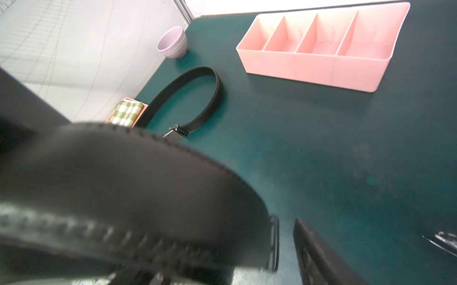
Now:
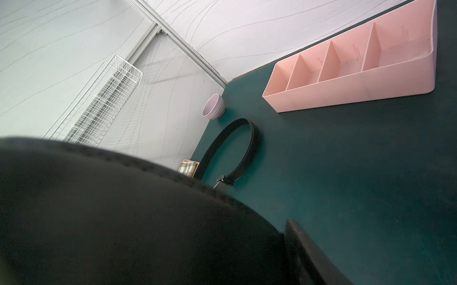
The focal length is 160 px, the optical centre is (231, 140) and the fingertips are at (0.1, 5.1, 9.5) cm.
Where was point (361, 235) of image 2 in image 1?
[294, 192]
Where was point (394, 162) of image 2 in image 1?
[332, 141]
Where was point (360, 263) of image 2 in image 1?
[288, 211]
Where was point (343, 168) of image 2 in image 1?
[294, 139]
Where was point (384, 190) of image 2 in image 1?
[320, 161]
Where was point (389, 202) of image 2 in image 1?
[320, 170]
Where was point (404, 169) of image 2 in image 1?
[337, 148]
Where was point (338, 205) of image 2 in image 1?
[283, 168]
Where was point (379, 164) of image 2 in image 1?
[321, 140]
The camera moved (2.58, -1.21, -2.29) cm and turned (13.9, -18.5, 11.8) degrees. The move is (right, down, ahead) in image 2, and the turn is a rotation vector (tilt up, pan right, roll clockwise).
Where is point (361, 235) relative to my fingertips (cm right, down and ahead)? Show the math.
In image 1: (294, 192)
Lens distortion: small
Corrected for the turn = (294, 192) rotated by (-13.9, 18.5, -11.8) degrees = (399, 233)
Disparity in x = 399 - 361 = 38 px
Pixels from centre = 399 - 231 = 168 px
Depth = (focal length × move right - pixels from centre × move ahead) / disparity = (160 × 2.58 - 168 × (-2.29)) / 38 = (412.8 - (-384.72)) / 38 = 797.52 / 38 = 21.0 cm
Right of the camera ≈ 17.1 cm
Down from the camera ≈ 11.8 cm
Offset = (right, down, depth) - fingertips = (17.1, 11.8, 21.0) - (0.1, 5.1, 9.5) = (17.0, 6.7, 11.5) cm
If I closed now, would that point be between the fingertips? no
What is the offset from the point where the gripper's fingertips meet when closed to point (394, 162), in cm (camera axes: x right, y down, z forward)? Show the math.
In image 1: (332, 141)
Lens distortion: small
Corrected for the turn = (332, 141) rotated by (-13.9, 18.5, -11.8) degrees = (431, 153)
Disparity in x = 431 - 394 = 37 px
Pixels from centre = 431 - 231 = 200 px
Depth = (focal length × move right - pixels from centre × move ahead) / disparity = (160 × 2.58 - 200 × (-2.29)) / 37 = (412.8 - (-458)) / 37 = 870.8 / 37 = 23.5 cm
Right of the camera ≈ 23.9 cm
Down from the camera ≈ 3.0 cm
Offset = (right, down, depth) - fingertips = (23.9, 3.0, 23.5) - (0.1, 5.1, 9.5) = (23.8, -2.1, 14.0) cm
If I closed now, would that point be between the fingertips? no
